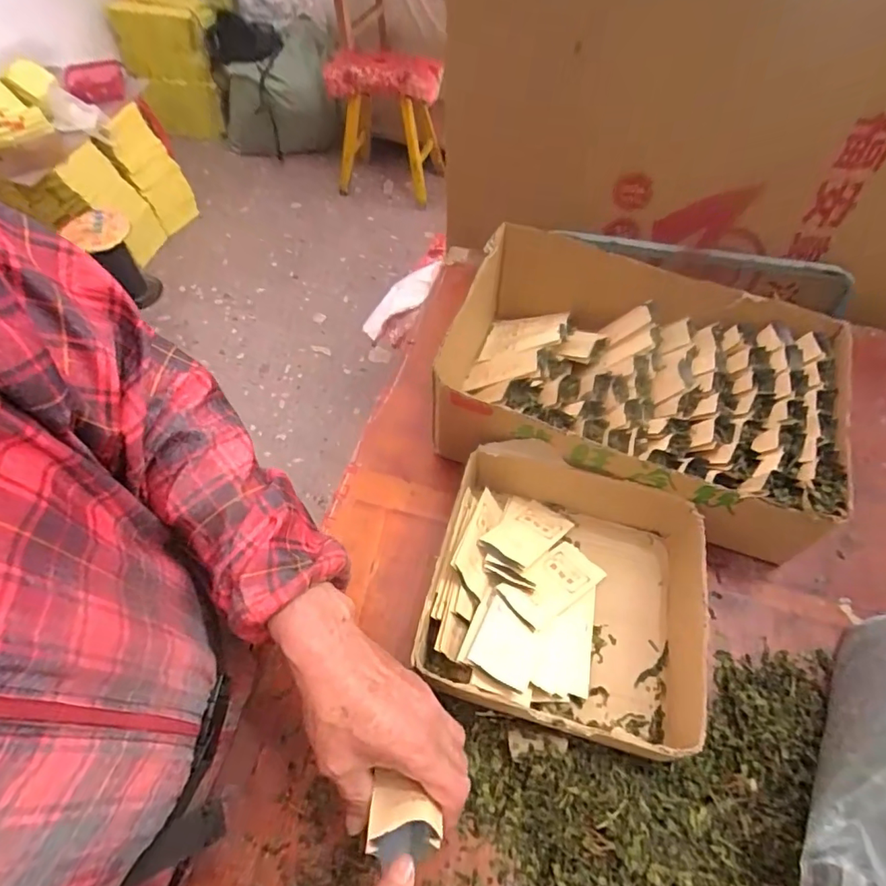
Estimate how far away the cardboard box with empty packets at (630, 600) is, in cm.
47.4
